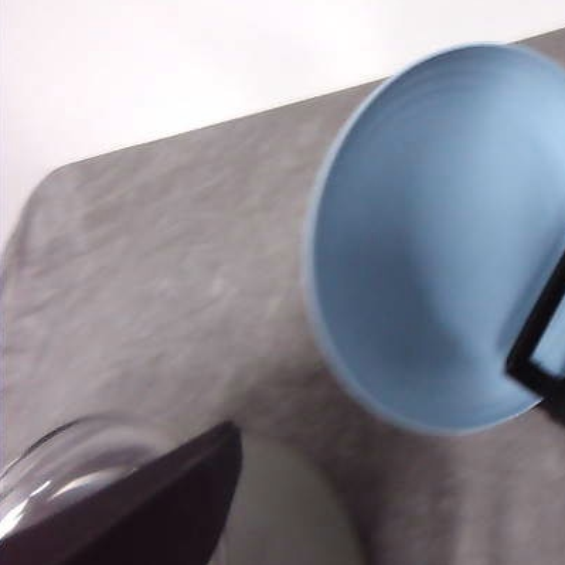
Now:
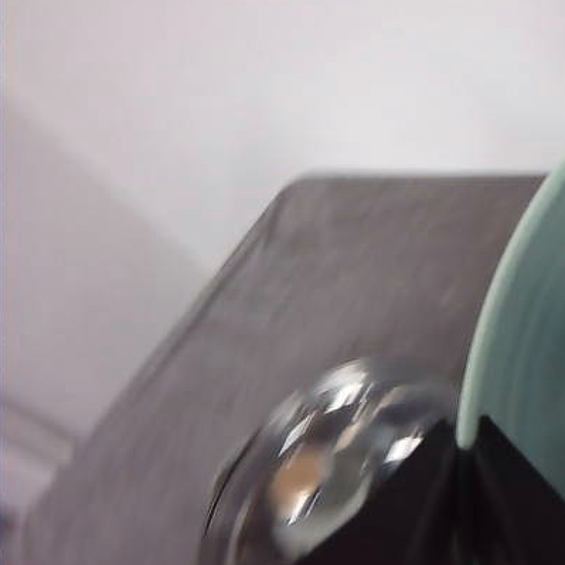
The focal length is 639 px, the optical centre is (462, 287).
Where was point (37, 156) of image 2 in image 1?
out of view
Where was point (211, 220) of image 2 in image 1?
out of view
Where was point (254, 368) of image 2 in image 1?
[22, 429]
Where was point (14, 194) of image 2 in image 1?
out of view
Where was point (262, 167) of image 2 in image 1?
[4, 175]
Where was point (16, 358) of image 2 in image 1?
out of view
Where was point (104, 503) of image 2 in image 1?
out of view
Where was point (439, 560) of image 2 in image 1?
on the gripper
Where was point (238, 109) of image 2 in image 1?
out of view
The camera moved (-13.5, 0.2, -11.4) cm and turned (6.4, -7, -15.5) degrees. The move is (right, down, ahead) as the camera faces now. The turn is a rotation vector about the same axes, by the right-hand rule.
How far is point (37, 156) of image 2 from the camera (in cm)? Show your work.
Same point in image 1: out of view, so can't triangulate
Depth by eye ≈ 130.1 cm
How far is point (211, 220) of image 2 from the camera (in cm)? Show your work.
Same point in image 1: out of view, so can't triangulate
Depth by eye ≈ 139.7 cm
